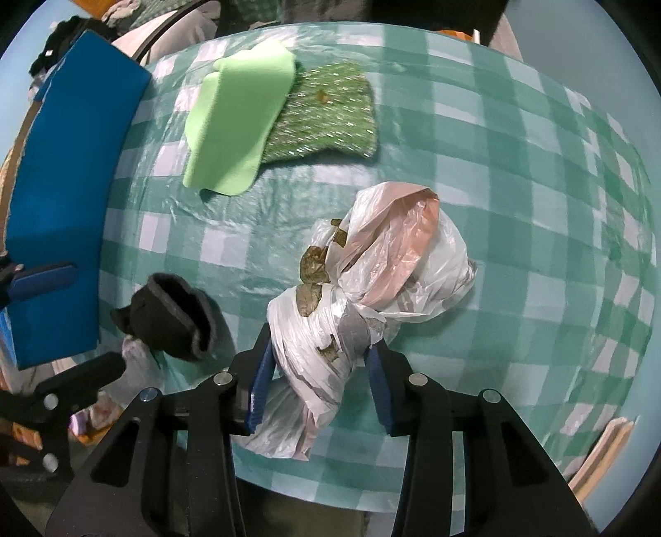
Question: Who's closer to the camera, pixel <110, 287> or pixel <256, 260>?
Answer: pixel <256, 260>

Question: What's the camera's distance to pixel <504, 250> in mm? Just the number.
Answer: 121

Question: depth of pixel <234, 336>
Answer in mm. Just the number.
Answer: 152

